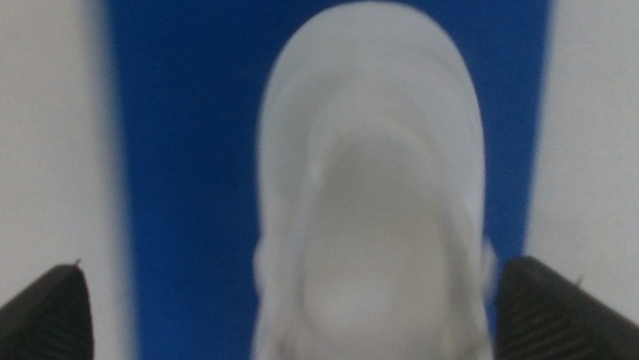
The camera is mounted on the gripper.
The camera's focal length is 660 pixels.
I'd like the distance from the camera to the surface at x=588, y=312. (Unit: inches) I'd say 4 in.
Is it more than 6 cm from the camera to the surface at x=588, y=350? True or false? true
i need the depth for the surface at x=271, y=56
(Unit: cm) 17 cm.
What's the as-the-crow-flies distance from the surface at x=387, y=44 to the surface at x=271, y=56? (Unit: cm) Approximately 3 cm.
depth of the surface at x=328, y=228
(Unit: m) Its depth is about 0.17 m.
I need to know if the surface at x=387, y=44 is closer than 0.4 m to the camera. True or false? true
